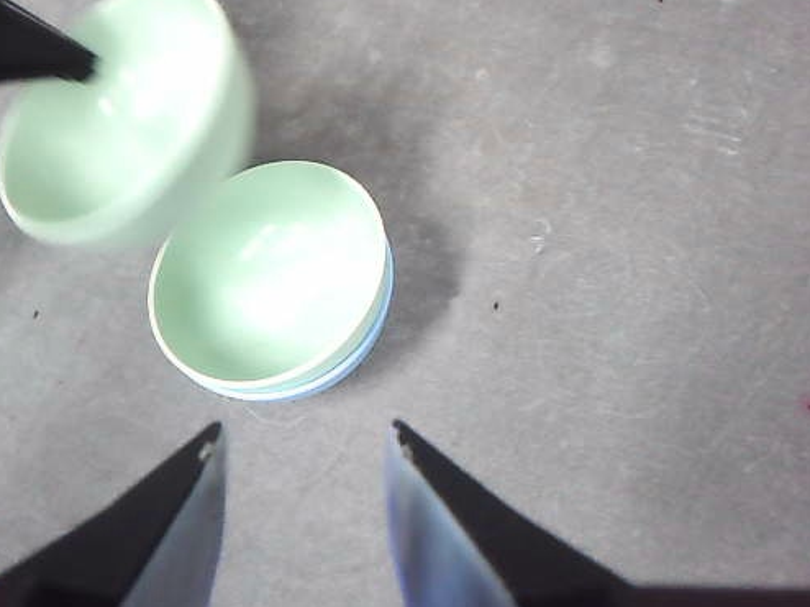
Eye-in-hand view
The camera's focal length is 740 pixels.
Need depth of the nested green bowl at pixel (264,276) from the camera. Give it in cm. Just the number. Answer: 43.4
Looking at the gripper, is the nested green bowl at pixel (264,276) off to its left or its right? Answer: left
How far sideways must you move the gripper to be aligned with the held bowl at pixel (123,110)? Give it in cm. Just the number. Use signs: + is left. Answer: 11.5
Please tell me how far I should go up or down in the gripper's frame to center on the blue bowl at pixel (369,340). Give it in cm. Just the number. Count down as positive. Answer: 8.6
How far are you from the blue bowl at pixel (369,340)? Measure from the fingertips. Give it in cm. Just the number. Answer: 24.8
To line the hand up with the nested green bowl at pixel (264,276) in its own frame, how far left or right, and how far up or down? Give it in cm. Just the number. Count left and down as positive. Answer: (2.5, 7.3)
